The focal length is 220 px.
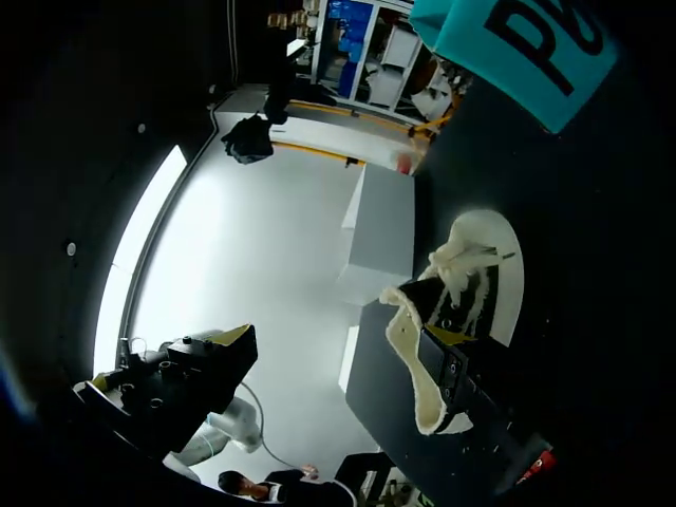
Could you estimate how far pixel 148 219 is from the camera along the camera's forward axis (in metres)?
1.255

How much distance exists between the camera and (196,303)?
147.7 cm

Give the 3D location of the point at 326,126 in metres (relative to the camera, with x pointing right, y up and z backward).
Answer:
(-0.124, 1.236, -1.964)

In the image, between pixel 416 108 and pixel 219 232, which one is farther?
pixel 416 108

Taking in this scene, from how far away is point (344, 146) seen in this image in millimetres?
2155

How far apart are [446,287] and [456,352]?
118 millimetres

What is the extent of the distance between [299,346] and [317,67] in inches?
97.96

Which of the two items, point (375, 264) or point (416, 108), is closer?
point (375, 264)

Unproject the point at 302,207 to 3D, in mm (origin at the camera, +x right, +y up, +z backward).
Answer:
(-318, 375, -1883)

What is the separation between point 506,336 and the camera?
156 mm

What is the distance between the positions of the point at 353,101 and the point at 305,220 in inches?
52.87

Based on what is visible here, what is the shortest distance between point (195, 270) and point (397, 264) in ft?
5.640

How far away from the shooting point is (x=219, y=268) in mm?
1607

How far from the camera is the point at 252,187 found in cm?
190.3

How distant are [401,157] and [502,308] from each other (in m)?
2.292

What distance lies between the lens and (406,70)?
147.9 centimetres

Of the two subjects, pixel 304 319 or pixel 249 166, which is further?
pixel 249 166

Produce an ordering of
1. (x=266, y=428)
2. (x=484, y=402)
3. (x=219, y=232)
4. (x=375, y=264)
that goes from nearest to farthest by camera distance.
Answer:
(x=484, y=402), (x=375, y=264), (x=266, y=428), (x=219, y=232)

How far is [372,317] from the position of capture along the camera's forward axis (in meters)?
0.661

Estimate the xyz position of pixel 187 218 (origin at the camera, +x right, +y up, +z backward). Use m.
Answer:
(-1.412, 0.307, -1.711)

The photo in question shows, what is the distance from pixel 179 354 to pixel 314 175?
2.096 m

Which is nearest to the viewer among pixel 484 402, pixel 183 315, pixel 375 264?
pixel 484 402

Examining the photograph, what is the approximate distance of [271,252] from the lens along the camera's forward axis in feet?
5.627
